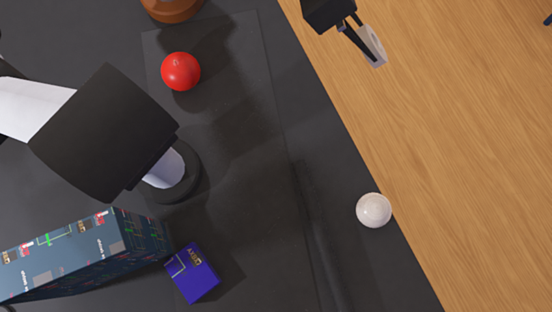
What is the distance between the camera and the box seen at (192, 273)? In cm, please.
67.2 cm.
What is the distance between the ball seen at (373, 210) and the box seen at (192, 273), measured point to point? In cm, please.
30.6 cm.
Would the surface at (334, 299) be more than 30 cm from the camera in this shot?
Yep.
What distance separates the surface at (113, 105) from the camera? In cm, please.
34.3 cm.
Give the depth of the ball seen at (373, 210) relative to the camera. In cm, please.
65.4 cm.
